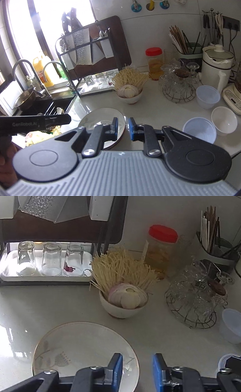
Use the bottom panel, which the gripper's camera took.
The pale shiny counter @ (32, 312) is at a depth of 473 millimeters.
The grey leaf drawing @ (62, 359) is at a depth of 379 millimeters.
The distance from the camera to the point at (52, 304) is 512 millimeters.
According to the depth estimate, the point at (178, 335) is 527 millimeters from the camera.
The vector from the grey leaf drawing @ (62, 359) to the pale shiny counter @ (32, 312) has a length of 159 millimeters.
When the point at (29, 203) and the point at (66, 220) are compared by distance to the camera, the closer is the point at (29, 203).
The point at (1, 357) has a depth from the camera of 365 millimeters.
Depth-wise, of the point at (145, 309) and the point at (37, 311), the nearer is the point at (37, 311).
